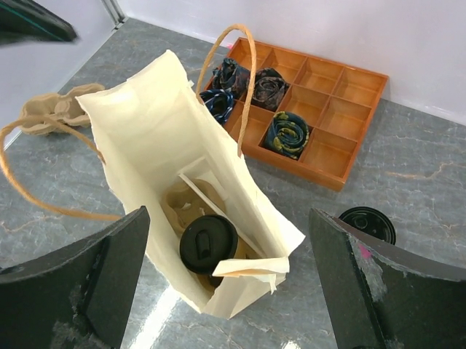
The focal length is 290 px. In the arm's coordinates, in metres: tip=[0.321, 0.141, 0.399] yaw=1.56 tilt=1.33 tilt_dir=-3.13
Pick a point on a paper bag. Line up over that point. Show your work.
Paper bag: pixel (159, 139)
Where the gripper would land: (260, 286)
Error right in the image ≈ -0.124 m
Error up in the image ≈ 0.179 m
Image right, in the arm's axes = (cos(yaw), sin(yaw)) = (cos(1.56), sin(1.56)) = (0.011, 1.000)
Image up, in the arm's axes = (-sin(yaw), cos(yaw)) = (-1.000, 0.011)
Move = error right × image right + error up × image up = -0.124 × (0.011, 1.000) + 0.179 × (-1.000, 0.011) = (-0.180, -0.122) m
Target = tip + move = (0.321, 0.141) + (-0.180, -0.122) = (0.141, 0.019) m
Length of the move = √((-0.180)² + (-0.122)²) = 0.217 m
Lined up before moving (within 0.02 m)? 0.217 ≥ 0.02, so no
